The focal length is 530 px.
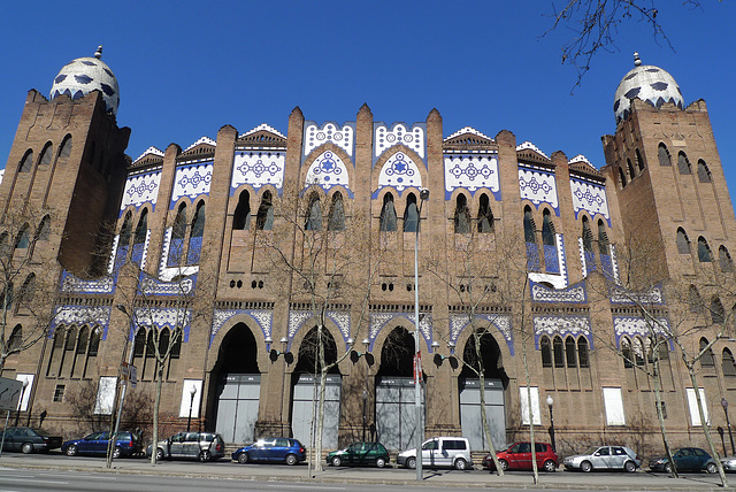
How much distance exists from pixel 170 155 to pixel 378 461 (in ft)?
67.8

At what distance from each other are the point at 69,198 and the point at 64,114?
587cm

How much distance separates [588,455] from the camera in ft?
72.2

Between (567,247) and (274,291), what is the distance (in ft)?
52.6

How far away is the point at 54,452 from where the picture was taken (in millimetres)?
23594

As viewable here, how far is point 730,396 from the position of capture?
2528 centimetres

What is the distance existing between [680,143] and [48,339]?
118 ft

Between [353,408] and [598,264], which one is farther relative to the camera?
[598,264]

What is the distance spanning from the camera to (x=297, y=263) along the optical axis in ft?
89.4

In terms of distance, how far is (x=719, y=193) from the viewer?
29.7m

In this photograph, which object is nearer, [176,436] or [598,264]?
[176,436]

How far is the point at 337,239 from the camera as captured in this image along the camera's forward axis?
1105 inches

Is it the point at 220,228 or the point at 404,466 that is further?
the point at 220,228

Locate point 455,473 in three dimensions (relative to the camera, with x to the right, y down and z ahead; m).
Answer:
(3.37, 8.70, 20.23)

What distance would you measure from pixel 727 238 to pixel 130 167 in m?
34.3

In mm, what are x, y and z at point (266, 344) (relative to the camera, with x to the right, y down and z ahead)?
(-4891, 4725, 25391)

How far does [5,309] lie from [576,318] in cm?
2513

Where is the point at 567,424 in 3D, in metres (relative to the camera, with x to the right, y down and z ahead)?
(9.19, 8.23, 24.33)

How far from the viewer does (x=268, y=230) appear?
28.7 meters

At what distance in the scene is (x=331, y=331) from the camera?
1011 inches

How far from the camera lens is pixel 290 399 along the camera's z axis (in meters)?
24.8
